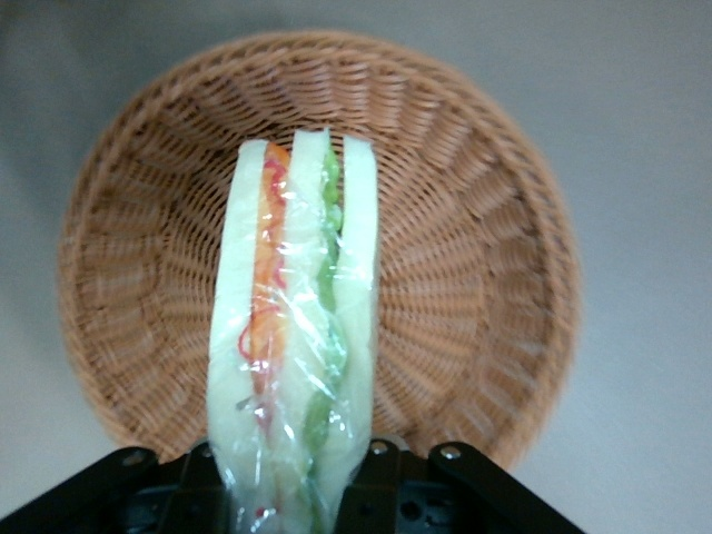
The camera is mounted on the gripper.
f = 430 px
(1) depth check: the spot at (248, 272) vs the spot at (68, 219), which is farther
Solution: The spot at (68, 219).
(2) depth check: the spot at (278, 495) vs the spot at (630, 409), which is farther
Solution: The spot at (630, 409).
(3) depth check: the spot at (376, 197) vs the spot at (594, 68), which is farther
Solution: The spot at (594, 68).
(4) Give the depth of the spot at (446, 290) relative to the camera. In cm, please. Round it. Write numbers in words.
Solution: Twenty-eight centimetres.
(5) What's the length of the vector from the spot at (630, 409) to the spot at (278, 495)? In cm, please. Round it. Write numbers in words.
Solution: Twenty-eight centimetres.
